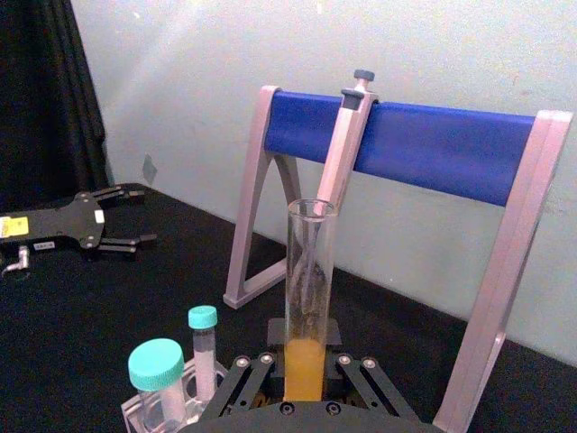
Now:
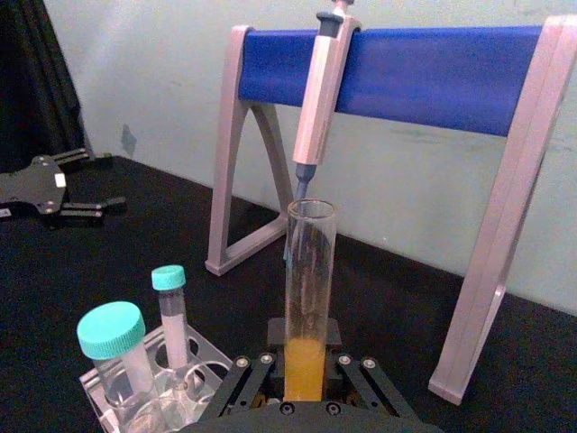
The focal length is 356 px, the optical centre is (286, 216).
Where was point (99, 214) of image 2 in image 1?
[133, 249]
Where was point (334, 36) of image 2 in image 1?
[355, 109]
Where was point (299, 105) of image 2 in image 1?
[321, 161]
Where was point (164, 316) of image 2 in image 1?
[196, 351]
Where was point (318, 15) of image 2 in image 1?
[343, 91]
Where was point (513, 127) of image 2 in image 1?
[511, 197]
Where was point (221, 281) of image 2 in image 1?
[237, 314]
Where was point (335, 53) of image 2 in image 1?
[356, 122]
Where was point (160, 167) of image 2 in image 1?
[179, 198]
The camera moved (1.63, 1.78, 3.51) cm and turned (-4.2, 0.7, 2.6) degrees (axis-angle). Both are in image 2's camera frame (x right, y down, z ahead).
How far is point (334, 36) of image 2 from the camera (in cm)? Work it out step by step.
In image 1: (355, 109)
Lens distortion: small
Corrected for the turn = (355, 109) rotated by (4.2, -0.7, -2.6) degrees = (347, 77)
Shift in y = 77 - 36 = 41 px
Pixels from centre = 77 - 216 = -139 px
Depth = (focal length × move down - pixels from centre × move ahead) / shift = (356 × 1.78 - (-139) × 3.51) / 41 = (633.68 - (-487.89)) / 41 = 1121.57 / 41 = 27.4 cm
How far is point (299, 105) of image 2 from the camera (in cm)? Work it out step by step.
In image 1: (321, 161)
Lens distortion: small
Corrected for the turn = (321, 161) rotated by (4.2, -0.7, -2.6) degrees = (314, 133)
Shift in y = 133 - 105 = 28 px
Pixels from centre = 133 - 216 = -83 px
Depth = (focal length × move down - pixels from centre × move ahead) / shift = (356 × 1.78 - (-83) × 3.51) / 28 = (633.68 - (-291.33)) / 28 = 925.01 / 28 = 33.0 cm
